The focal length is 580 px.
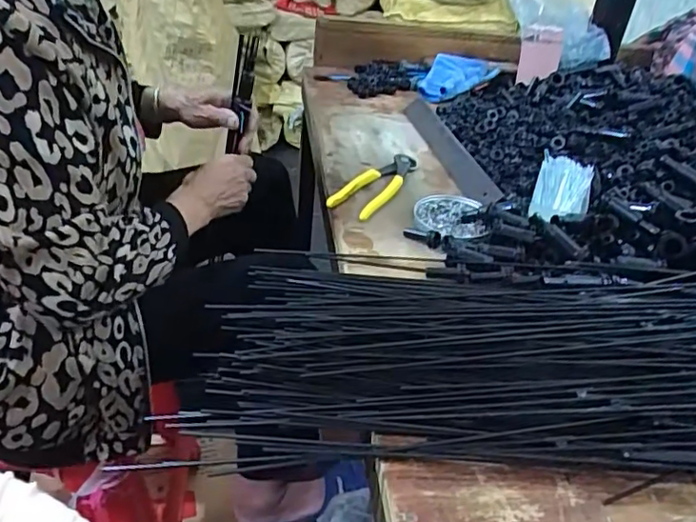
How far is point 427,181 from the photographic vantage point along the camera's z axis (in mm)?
721

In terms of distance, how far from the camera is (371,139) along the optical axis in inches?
31.69

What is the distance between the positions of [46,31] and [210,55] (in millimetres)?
1329

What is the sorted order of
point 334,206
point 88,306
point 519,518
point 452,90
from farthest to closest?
point 452,90
point 334,206
point 88,306
point 519,518

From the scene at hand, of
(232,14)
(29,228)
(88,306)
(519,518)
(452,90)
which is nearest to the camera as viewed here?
(519,518)

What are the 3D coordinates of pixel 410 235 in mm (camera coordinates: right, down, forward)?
(65, -26, 607)

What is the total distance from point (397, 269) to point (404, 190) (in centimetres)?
16.0

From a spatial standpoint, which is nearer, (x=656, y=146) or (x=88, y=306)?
(x=88, y=306)

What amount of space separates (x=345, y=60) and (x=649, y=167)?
57.0 centimetres

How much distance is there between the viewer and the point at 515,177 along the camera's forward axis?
70.7 cm

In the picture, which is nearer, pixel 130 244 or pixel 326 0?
pixel 130 244

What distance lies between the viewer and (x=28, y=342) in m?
0.594

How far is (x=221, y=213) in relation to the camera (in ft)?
2.532

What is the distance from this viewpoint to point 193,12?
1771 mm

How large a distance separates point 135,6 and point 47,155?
1.439 meters

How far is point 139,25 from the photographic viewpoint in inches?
68.01

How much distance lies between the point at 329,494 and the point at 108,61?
2.273 ft

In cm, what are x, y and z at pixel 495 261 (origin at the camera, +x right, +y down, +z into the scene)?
(14.4, 0.0, 57.0)

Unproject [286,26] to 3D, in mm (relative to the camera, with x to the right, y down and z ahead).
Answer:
(-217, -823, 2051)

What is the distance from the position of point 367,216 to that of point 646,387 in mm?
324

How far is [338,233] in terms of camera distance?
620 mm

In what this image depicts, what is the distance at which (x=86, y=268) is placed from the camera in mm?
542

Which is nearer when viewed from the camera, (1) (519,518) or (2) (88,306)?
(1) (519,518)
